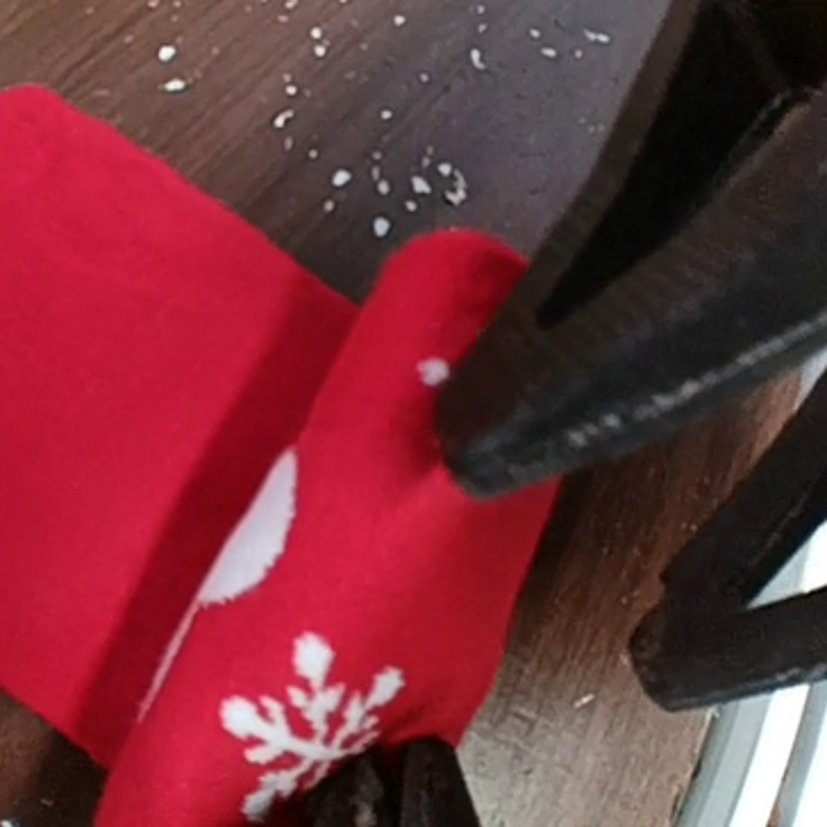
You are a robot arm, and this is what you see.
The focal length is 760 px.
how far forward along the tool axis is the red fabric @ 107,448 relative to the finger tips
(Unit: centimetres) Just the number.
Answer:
3.2
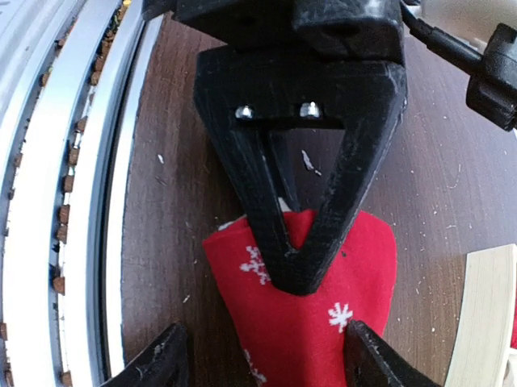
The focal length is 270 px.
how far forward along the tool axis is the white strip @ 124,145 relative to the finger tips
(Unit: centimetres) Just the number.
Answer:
5.2
